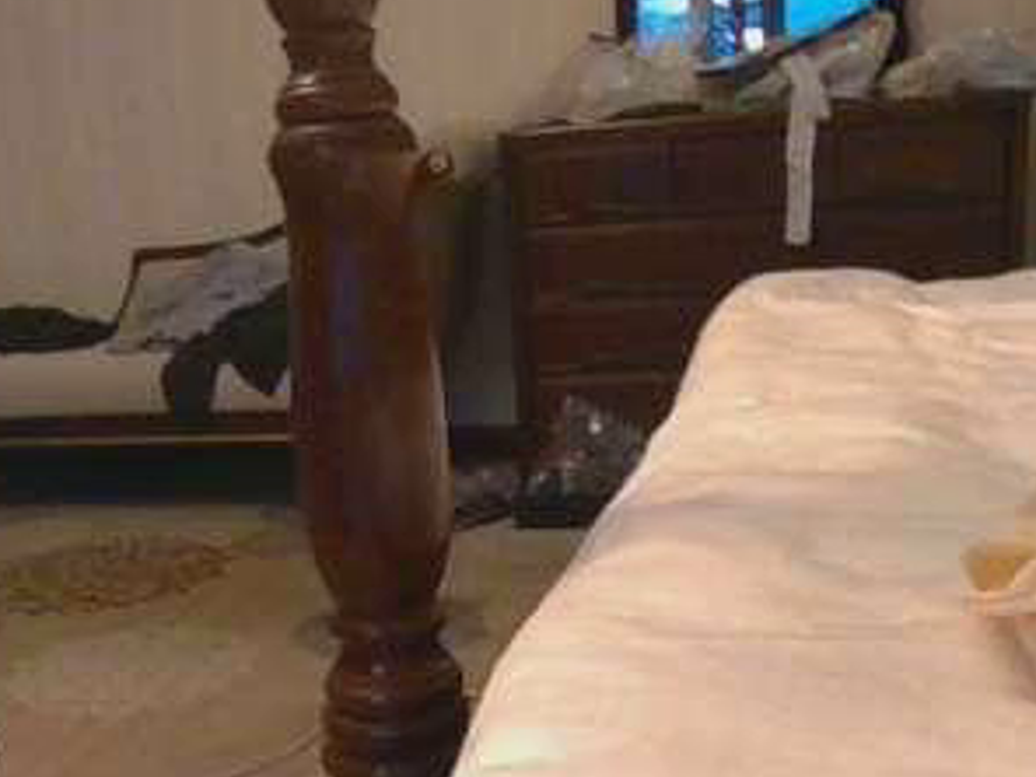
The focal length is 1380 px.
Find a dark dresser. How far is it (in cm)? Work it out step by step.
Position in the image: (635, 218)
Opposite edges: (516, 290), (1018, 248)
Size in pixels = √((1018 - 516)² + (290 - 248)²) = 504 px
Real size ≈ 114.2 cm
Distance = focal length × real size / size in pixels = 1380 × 114.2 / 504 = 312.7 cm
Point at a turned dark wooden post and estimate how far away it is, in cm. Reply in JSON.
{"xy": [355, 173], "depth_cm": 80.6}
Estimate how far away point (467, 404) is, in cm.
396.2
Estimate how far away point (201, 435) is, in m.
3.387
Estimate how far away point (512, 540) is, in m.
3.157
